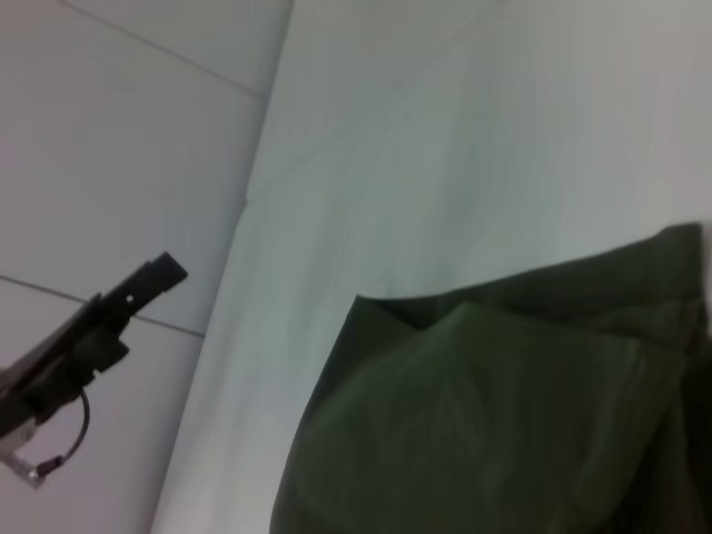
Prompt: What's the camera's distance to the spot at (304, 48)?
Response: It's about 0.961 metres away.

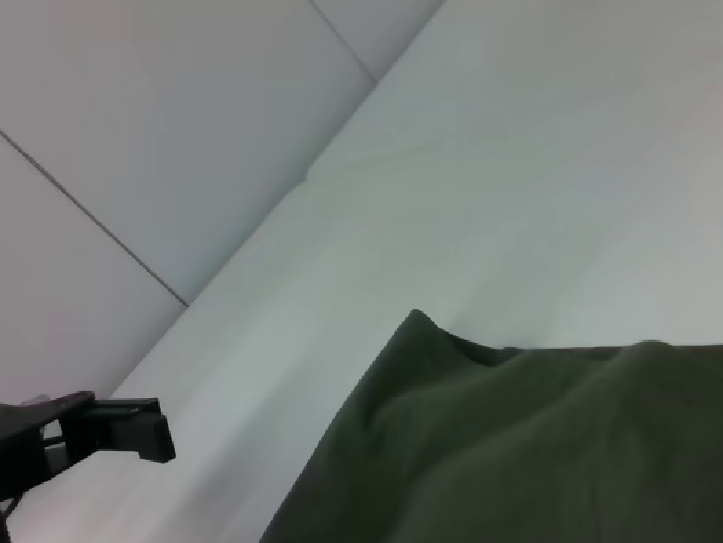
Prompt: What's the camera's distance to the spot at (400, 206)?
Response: It's about 0.720 metres away.

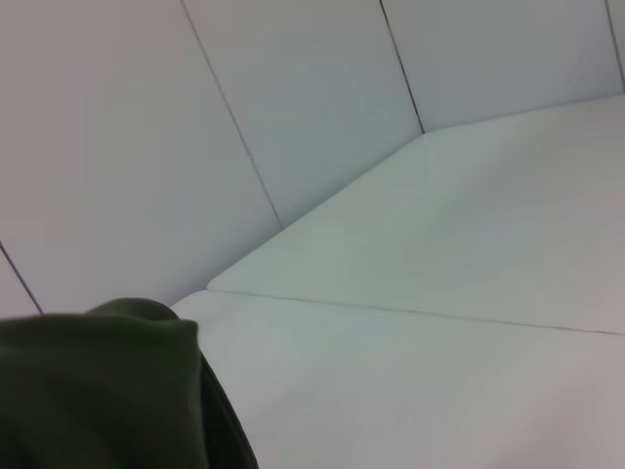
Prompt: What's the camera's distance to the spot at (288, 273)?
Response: It's about 0.803 metres away.

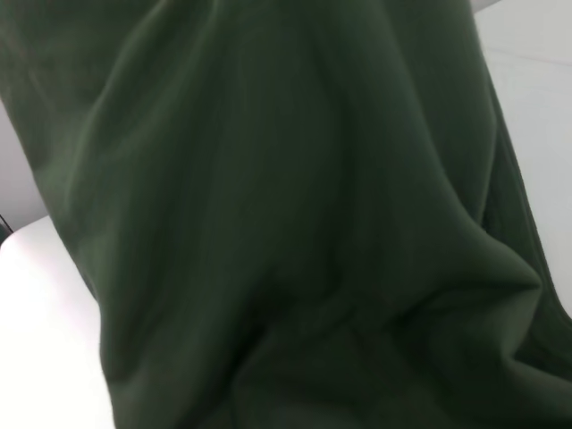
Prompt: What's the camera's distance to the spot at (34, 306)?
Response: It's about 0.493 metres away.

